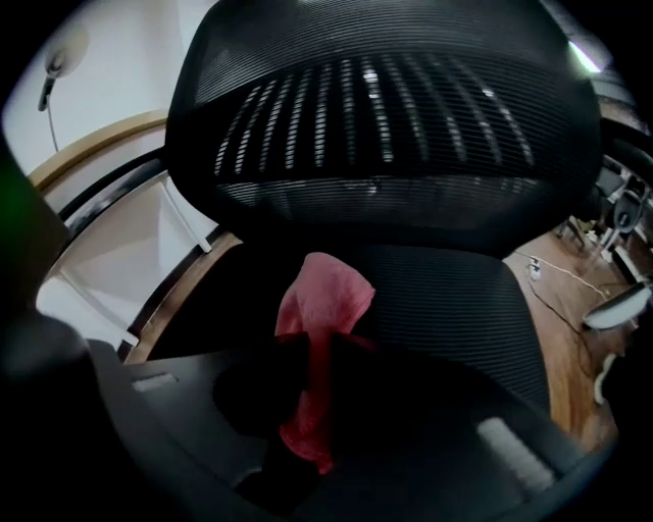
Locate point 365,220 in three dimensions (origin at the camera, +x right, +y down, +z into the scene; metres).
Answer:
(0.050, -0.042, 0.179)

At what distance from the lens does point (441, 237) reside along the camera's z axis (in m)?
0.164

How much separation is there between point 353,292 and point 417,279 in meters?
0.093

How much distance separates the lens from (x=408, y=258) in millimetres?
183

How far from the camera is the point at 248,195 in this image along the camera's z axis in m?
0.176

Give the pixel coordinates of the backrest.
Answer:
(388,112)

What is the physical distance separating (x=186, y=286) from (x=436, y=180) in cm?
136.2

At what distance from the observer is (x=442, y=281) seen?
15.0 centimetres

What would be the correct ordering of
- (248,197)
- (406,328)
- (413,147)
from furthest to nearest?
(248,197)
(406,328)
(413,147)

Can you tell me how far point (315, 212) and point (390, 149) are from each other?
108 millimetres

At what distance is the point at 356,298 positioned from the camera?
0.119 meters

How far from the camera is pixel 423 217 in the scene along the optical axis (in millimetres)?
150

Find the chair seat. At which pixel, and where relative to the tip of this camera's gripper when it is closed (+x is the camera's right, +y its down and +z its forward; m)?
(459, 297), offset (0.154, -0.008, 0.026)

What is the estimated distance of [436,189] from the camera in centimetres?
11.9

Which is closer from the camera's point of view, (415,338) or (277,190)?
(415,338)

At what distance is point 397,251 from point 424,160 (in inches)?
4.60

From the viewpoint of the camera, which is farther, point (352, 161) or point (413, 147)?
point (352, 161)

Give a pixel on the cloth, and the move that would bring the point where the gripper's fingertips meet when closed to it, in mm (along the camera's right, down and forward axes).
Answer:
[323,299], offset (7, -20, 8)

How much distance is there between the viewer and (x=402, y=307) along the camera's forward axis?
142mm

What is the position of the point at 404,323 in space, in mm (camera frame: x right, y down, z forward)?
(77, 65, 130)
